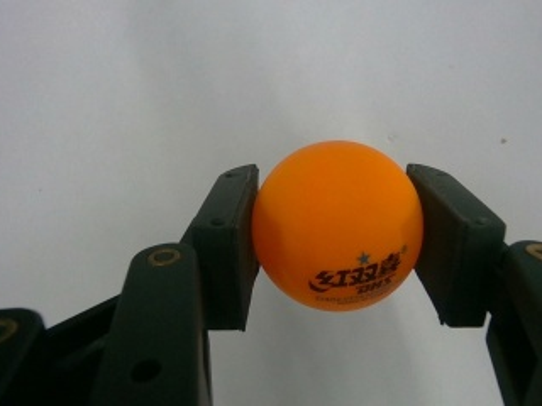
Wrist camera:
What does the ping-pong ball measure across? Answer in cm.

4.1

